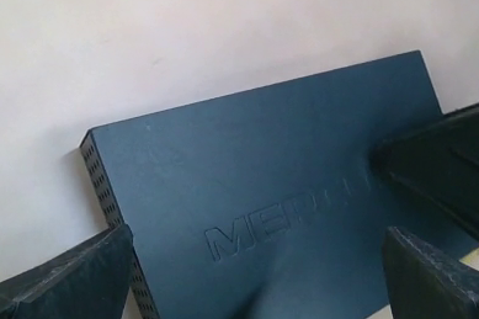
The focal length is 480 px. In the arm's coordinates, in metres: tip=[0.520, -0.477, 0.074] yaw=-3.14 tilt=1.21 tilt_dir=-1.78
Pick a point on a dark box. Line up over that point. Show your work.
Dark box: pixel (255, 207)
Going straight down, the gripper lands at: (240, 241)
Error right in the image ≈ 0.006 m
Error up in the image ≈ 0.012 m
Image right, in the arm's axes = (cos(yaw), sin(yaw)) = (cos(-3.14), sin(-3.14)) = (-1.000, -0.002)
Image up, in the arm's axes = (-sin(yaw), cos(yaw)) = (0.002, -1.000)
Move = error right × image right + error up × image up = 0.006 × (-1.000, -0.002) + 0.012 × (0.002, -1.000) = (-0.006, -0.012) m
New position = tip + move = (0.520, -0.477) + (-0.006, -0.012) = (0.514, -0.489) m
Length of the move = √((-0.006)² + (-0.012)²) = 0.013 m
Lined up before moving (within 0.02 m)? 0.013 < 0.02, so yes
